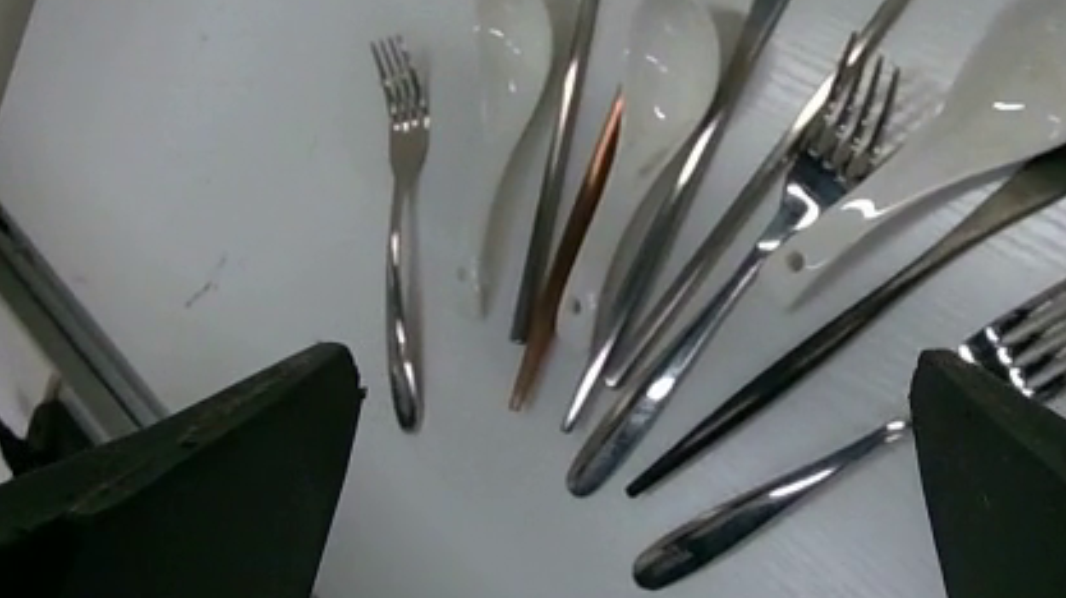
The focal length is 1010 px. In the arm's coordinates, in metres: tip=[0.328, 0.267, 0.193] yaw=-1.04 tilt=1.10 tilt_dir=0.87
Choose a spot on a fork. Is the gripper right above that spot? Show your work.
Fork: at (1046, 346)
Spot straight below the gripper: (973, 371)
Gap right in the image ≈ 0.020 m
Gap up in the image ≈ 0.007 m
Image right, in the arm's axes = (cos(yaw), sin(yaw)) = (cos(-1.04), sin(-1.04)) = (0.506, -0.862)
Image up, in the arm's axes = (-sin(yaw), cos(yaw)) = (0.862, 0.506)
Move = gap right × image right + gap up × image up = 0.020 × (0.506, -0.862) + 0.007 × (0.862, 0.506) = (0.016, -0.014) m
New position = tip + move = (0.328, 0.267) + (0.016, -0.014) = (0.344, 0.253) m
Distance to move = √(0.016² + (-0.014)²) = 0.021 m
Lined up (within 0.02 m)? 0.021 ≥ 0.02, so no
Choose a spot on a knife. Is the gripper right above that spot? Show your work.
Knife: at (1046, 180)
Spot straight below the gripper: (973, 371)
Gap right in the image ≈ 0.023 m
Gap up in the image ≈ 0.054 m
Image right, in the arm's axes = (cos(yaw), sin(yaw)) = (cos(-1.04), sin(-1.04)) = (0.506, -0.862)
Image up, in the arm's axes = (-sin(yaw), cos(yaw)) = (0.862, 0.506)
Move = gap right × image right + gap up × image up = 0.023 × (0.506, -0.862) + 0.054 × (0.862, 0.506) = (0.058, 0.007) m
New position = tip + move = (0.328, 0.267) + (0.058, 0.007) = (0.386, 0.274) m
Distance to move = √(0.058² + 0.007²) = 0.058 m
Lined up (within 0.02 m)? 0.058 ≥ 0.02, so no
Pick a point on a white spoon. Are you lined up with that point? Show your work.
White spoon: at (1046, 67)
Spot straight below the gripper: (973, 371)
Gap right in the image ≈ 0.028 m
Gap up in the image ≈ 0.082 m
Image right, in the arm's axes = (cos(yaw), sin(yaw)) = (cos(-1.04), sin(-1.04)) = (0.506, -0.862)
Image up, in the arm's axes = (-sin(yaw), cos(yaw)) = (0.862, 0.506)
Move = gap right × image right + gap up × image up = 0.028 × (0.506, -0.862) + 0.082 × (0.862, 0.506) = (0.085, 0.017) m
New position = tip + move = (0.328, 0.267) + (0.085, 0.017) = (0.413, 0.284) m
Distance to move = √(0.085² + 0.017²) = 0.087 m
Lined up (within 0.02 m)? 0.087 ≥ 0.02, so no
